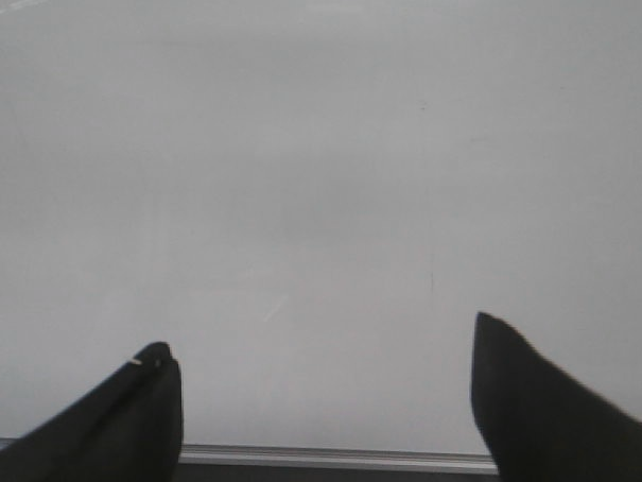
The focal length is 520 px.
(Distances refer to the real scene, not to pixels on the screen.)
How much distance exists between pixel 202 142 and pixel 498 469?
0.857 ft

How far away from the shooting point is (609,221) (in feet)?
1.070

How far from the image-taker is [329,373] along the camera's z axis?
1.251 ft

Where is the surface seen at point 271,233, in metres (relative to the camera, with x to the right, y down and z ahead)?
(-0.032, -0.005, 0.339)

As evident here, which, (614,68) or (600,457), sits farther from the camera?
(614,68)

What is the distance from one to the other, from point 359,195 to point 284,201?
1.86 inches

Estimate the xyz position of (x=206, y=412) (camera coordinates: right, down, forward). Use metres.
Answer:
(-0.087, 0.130, 0.401)

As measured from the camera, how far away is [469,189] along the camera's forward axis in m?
0.323

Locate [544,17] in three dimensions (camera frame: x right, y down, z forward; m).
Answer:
(0.122, -0.121, 0.285)

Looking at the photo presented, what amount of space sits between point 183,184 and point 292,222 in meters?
0.073

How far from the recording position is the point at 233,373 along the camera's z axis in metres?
0.385

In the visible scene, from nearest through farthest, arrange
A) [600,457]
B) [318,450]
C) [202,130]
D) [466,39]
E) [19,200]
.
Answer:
[600,457]
[466,39]
[202,130]
[19,200]
[318,450]

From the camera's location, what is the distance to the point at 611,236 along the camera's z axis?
12.98 inches

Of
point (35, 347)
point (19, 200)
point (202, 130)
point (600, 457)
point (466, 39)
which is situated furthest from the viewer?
point (35, 347)

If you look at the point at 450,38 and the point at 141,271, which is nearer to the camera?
the point at 450,38

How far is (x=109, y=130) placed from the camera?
31.9 cm

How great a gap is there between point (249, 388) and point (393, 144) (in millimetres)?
207

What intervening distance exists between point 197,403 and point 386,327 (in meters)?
0.156

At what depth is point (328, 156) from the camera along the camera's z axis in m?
0.319

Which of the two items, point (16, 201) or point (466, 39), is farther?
point (16, 201)

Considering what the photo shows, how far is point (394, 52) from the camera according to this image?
0.969 ft

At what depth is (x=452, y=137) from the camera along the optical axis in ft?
1.022

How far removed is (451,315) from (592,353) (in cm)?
10.1
